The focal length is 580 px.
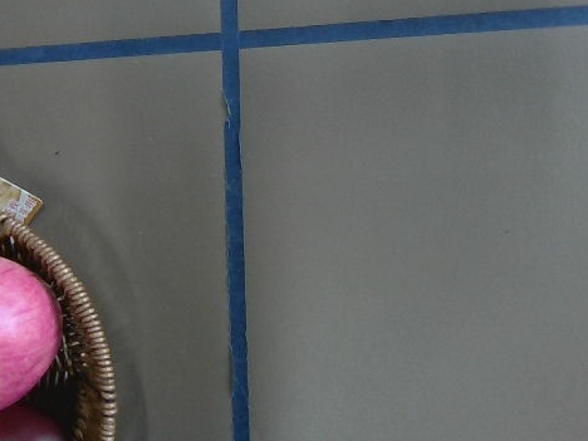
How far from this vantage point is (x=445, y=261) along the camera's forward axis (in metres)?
0.325

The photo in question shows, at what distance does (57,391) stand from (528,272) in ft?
0.920

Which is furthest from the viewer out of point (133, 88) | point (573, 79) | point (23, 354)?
point (133, 88)

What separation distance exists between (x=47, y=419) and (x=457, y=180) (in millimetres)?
261

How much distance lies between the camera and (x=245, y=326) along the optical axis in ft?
1.121

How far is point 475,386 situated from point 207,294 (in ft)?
0.524

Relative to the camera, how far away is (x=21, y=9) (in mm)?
346

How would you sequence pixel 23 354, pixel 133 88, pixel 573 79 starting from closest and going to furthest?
pixel 23 354 < pixel 573 79 < pixel 133 88

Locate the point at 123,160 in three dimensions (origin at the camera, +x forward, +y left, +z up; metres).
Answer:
(0.344, 0.102, 0.036)

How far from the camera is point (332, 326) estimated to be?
13.20 inches

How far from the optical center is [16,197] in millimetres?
343

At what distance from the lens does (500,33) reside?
1.023 feet

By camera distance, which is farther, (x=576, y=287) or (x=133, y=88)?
(x=133, y=88)

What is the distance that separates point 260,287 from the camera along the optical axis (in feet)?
1.112

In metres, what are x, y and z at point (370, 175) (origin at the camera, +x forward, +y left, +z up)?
(0.326, -0.043, 0.025)

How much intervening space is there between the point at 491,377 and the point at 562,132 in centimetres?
13.8

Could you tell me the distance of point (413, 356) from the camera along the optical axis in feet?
1.084

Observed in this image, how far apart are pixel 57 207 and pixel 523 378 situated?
0.287 metres

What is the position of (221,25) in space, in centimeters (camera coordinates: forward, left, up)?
(33.1, 4.2, 11.2)

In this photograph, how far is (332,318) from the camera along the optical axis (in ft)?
1.099

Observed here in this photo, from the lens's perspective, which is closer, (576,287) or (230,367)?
(576,287)

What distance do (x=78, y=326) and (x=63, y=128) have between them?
0.119m

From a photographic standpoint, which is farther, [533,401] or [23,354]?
[533,401]
